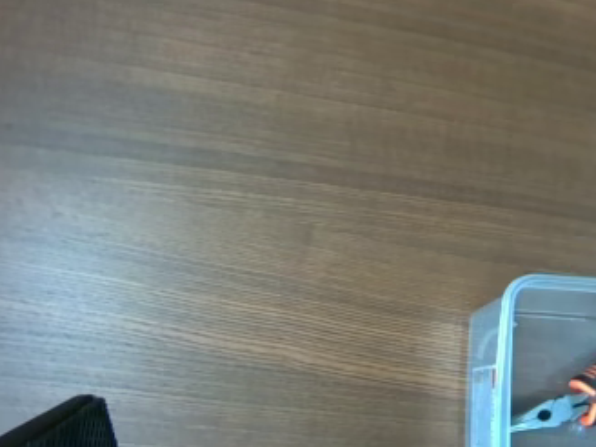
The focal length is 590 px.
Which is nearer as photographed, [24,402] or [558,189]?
[24,402]

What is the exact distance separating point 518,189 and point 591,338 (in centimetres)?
12.7

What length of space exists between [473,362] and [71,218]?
0.294 metres

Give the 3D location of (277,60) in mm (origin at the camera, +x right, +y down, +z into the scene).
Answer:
(-14, -126, 465)

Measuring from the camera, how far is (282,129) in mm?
450

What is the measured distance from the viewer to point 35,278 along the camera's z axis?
0.418 m

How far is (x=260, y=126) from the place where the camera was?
1.478 feet

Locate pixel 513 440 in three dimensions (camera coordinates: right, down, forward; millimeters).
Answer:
(152, 153, 398)

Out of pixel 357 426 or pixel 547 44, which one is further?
pixel 547 44

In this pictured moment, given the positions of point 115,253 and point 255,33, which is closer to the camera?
point 115,253

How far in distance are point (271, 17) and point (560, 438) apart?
387mm

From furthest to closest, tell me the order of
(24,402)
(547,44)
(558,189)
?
(547,44), (558,189), (24,402)

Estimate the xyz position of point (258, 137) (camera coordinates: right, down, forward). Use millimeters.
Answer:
(-27, -64, 448)

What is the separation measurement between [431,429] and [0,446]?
362 mm

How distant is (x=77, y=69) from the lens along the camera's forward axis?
17.97 inches

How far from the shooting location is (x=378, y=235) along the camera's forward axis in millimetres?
432

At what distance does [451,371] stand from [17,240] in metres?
0.306

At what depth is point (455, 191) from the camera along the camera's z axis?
0.442 metres

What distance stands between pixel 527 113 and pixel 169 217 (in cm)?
29.0

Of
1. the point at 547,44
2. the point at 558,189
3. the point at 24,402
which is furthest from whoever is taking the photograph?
the point at 547,44

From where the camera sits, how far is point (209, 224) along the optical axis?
0.430 metres

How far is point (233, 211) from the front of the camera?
1.423 feet

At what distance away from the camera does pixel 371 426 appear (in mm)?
399
